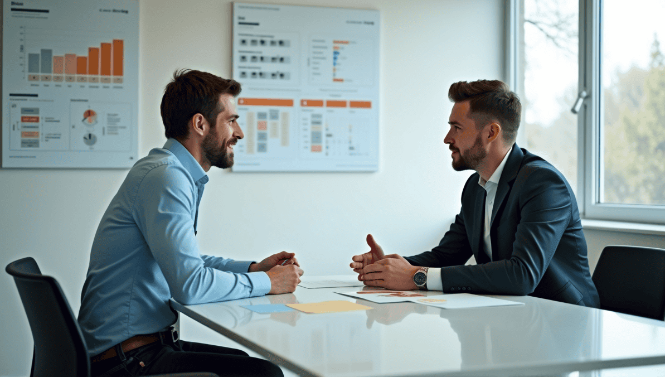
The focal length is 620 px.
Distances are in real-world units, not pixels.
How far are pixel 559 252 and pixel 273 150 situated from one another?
81.3 inches

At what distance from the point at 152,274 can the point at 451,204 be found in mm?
2688

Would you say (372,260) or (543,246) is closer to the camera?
(543,246)

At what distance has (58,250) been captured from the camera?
3.53 meters

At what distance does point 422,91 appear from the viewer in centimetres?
408

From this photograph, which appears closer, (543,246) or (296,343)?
(296,343)

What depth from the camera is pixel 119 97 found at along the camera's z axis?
3.56 meters

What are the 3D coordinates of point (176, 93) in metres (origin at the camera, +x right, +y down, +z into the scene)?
(-0.53, -0.32, 2.11)

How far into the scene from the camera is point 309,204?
3885 mm

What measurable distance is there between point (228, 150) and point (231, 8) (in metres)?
1.83

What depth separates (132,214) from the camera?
1.76 m

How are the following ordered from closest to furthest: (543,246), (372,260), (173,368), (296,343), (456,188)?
(296,343) → (173,368) → (543,246) → (372,260) → (456,188)

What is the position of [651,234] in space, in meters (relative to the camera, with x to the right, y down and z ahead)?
(1.50, 0.22, 2.92)

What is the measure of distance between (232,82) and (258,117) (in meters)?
1.58

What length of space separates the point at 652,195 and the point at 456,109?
1.43 meters

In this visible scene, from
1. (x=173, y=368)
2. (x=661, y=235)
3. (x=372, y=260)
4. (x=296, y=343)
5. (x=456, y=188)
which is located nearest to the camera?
(x=296, y=343)

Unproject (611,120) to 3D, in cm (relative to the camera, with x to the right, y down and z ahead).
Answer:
(157, -38, 349)

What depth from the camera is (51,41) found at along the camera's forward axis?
3.46 meters

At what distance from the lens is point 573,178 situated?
374cm

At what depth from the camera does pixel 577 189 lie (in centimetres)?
369

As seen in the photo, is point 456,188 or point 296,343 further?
point 456,188

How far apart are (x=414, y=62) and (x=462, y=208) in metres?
1.80

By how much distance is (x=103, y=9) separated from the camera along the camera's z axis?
11.6 feet
